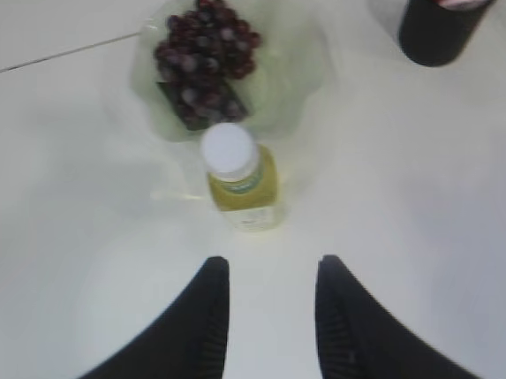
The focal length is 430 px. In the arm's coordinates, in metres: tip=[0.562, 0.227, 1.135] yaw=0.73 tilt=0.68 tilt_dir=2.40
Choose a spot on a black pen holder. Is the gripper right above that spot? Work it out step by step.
Black pen holder: pixel (434, 34)
Going straight down, the gripper lands at: (292, 304)
Gap right in the picture: about 0.155 m
Gap up in the picture: about 0.276 m
Picture right, in the arm's axes = (cos(yaw), sin(yaw)) = (cos(0.73), sin(0.73)) = (0.745, 0.667)
Picture up, in the arm's axes = (-sin(yaw), cos(yaw)) = (-0.667, 0.745)
Move = gap right * picture right + gap up * picture up = 0.155 * (0.745, 0.667) + 0.276 * (-0.667, 0.745) = (-0.069, 0.309) m
Target = tip + move = (0.562, 0.227) + (-0.069, 0.309) = (0.493, 0.536) m
Distance to move = sqrt((-0.069)^2 + 0.309^2) = 0.317 m
Lined up (within 0.02 m)? 0.317 >= 0.02, so no
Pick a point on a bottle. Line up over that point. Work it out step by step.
Bottle: pixel (242, 172)
Going straight down, the gripper lands at: (292, 304)
Gap right in the picture: about -0.032 m
Gap up in the picture: about 0.086 m
Picture right, in the arm's axes = (cos(yaw), sin(yaw)) = (cos(0.73), sin(0.73)) = (0.745, 0.667)
Picture up, in the arm's axes = (-sin(yaw), cos(yaw)) = (-0.667, 0.745)
Move = gap right * picture right + gap up * picture up = -0.032 * (0.745, 0.667) + 0.086 * (-0.667, 0.745) = (-0.081, 0.043) m
Target = tip + move = (0.562, 0.227) + (-0.081, 0.043) = (0.481, 0.270) m
Distance to move = sqrt((-0.081)^2 + 0.043^2) = 0.092 m
Already lined up (within 0.02 m)? 0.092 >= 0.02, so no
